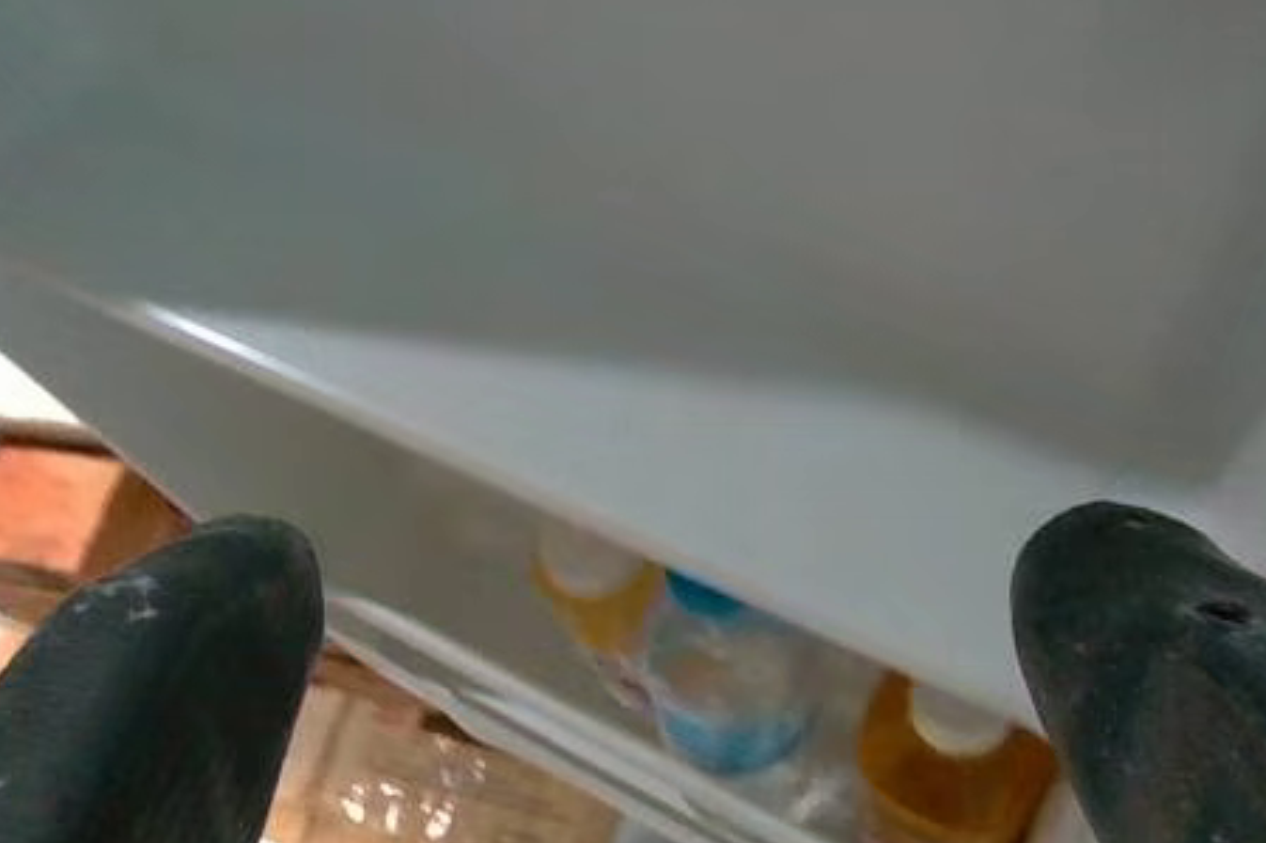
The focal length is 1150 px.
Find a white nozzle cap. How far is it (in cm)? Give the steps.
Pixel: (965, 731)
Edge pixels: (911, 708), (996, 746)
Apparent size = √((996 - 911)² + (746 - 708)²) = 93 px
True size ≈ 2.9 cm
Distance = focal length × true size / apparent size = 1150 × 2.9 / 93 = 35.9 cm
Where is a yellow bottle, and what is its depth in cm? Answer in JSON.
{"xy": [601, 590], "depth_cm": 42.9}
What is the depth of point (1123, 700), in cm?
8.1
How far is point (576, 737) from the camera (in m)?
0.473
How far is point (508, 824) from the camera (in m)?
0.806
